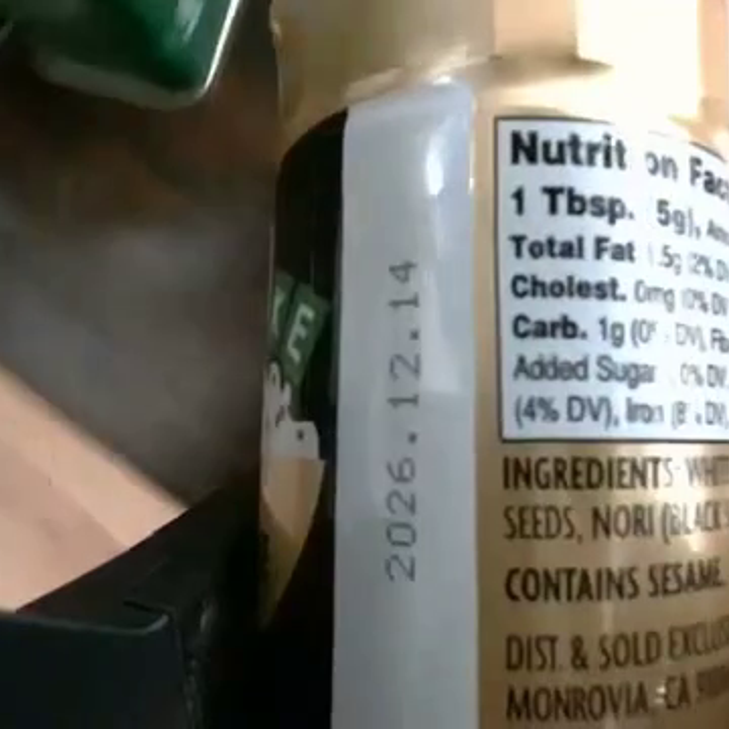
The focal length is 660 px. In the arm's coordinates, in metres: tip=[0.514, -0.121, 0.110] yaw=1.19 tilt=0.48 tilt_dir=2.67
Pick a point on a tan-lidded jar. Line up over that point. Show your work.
Tan-lidded jar: pixel (568, 408)
Spot straight below the gripper: (482, 478)
Error right in the picture ≈ 0.002 m
Error up in the picture ≈ 0.009 m
Picture right, in the arm's axes = (cos(yaw), sin(yaw)) = (cos(1.19), sin(1.19)) = (0.372, 0.928)
Picture up, in the arm's axes = (-sin(yaw), cos(yaw)) = (-0.928, 0.372)
Move = error right × picture right + error up × picture up = 0.002 × (0.372, 0.928) + 0.009 × (-0.928, 0.372) = (-0.008, 0.005) m
New position = tip + move = (0.514, -0.121) + (-0.008, 0.005) = (0.506, -0.116) m
Distance to move = √((-0.008)² + 0.005²) = 0.009 m
Already lined up (within 0.02 m)? 0.009 < 0.02, so yes
